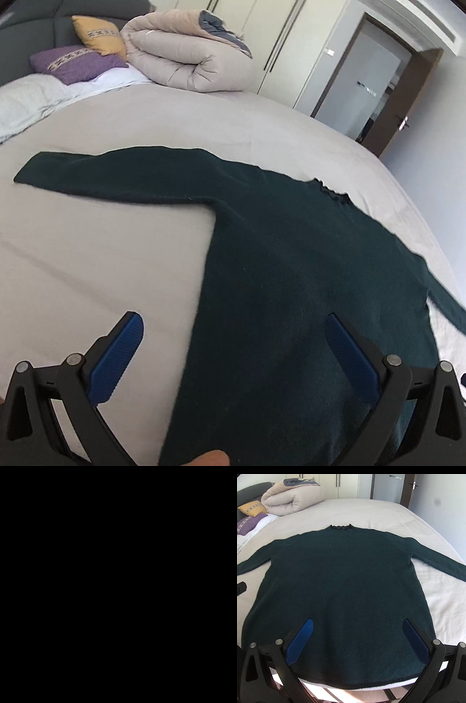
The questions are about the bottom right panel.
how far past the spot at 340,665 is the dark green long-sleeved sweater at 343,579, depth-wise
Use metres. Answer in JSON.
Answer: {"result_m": 0.14}
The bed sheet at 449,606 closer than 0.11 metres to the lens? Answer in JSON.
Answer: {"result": false}
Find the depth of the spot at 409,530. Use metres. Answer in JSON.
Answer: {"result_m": 0.56}
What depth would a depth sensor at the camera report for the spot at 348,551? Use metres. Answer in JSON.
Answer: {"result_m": 0.41}
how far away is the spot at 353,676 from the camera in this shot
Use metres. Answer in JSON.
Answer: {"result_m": 0.17}
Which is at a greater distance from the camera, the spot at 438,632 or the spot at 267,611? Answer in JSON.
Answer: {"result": "spot at 267,611"}
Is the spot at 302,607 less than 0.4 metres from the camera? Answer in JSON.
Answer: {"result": true}
